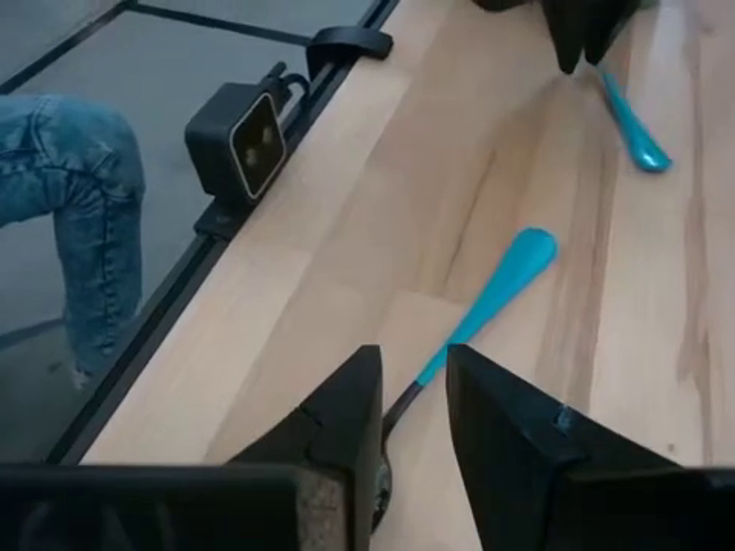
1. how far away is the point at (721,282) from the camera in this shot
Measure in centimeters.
approximately 24.0 centimeters
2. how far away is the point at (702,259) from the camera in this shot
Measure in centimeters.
approximately 24.8 centimeters
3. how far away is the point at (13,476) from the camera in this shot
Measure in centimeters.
approximately 3.5 centimeters
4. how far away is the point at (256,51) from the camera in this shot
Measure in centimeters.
approximately 177.4 centimeters
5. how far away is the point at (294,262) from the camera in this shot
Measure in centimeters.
approximately 25.2 centimeters
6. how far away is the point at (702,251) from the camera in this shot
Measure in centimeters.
approximately 25.1 centimeters
